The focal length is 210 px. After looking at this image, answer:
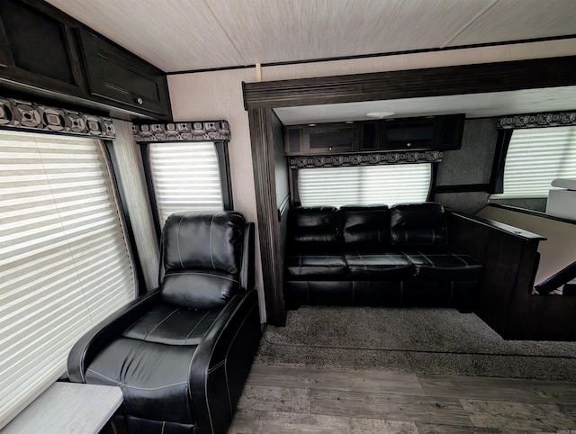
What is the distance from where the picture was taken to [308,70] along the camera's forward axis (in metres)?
1.65

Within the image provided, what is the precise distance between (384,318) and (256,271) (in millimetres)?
1419

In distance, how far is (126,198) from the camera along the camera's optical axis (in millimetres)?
1769

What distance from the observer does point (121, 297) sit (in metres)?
1.79

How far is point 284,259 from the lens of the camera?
2.39m

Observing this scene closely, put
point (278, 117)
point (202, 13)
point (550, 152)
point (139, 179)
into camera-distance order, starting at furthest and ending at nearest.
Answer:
point (550, 152) → point (278, 117) → point (139, 179) → point (202, 13)

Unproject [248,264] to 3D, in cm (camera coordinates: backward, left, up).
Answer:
(-173, 33, -39)

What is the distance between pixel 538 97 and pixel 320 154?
6.68 feet

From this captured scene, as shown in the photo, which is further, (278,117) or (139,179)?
(278,117)

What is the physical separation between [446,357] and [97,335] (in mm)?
2506

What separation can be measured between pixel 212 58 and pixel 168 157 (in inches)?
35.7

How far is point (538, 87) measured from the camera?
1.52 meters

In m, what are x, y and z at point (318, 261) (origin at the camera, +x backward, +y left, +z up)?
(-2.30, -0.33, -0.49)

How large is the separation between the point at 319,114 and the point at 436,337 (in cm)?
244

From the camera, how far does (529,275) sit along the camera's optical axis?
1.68 m

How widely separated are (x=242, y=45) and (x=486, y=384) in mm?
2893

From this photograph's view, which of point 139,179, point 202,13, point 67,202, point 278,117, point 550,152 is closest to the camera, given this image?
point 202,13

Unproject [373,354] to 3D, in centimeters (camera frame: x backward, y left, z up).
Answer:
(-175, -73, -116)

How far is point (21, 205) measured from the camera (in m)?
1.11

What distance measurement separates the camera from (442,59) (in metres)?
1.55

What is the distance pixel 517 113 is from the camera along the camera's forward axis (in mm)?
2527

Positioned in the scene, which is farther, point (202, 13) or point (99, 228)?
point (99, 228)

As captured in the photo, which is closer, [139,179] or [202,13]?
[202,13]
